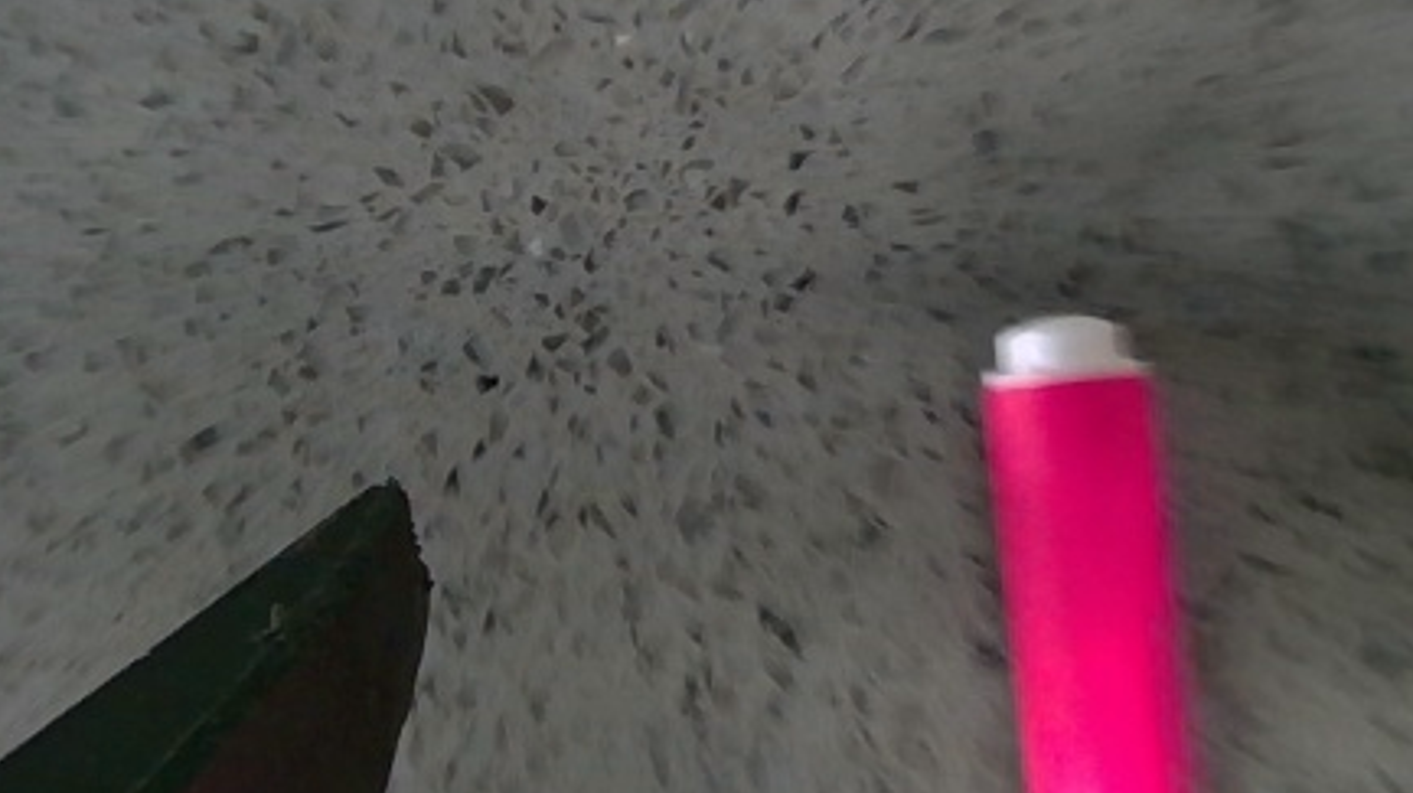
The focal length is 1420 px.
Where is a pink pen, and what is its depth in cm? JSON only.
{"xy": [1085, 527], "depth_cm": 12.0}
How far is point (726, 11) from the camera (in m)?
0.144
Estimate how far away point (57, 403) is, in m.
0.140
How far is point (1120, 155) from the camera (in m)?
0.140
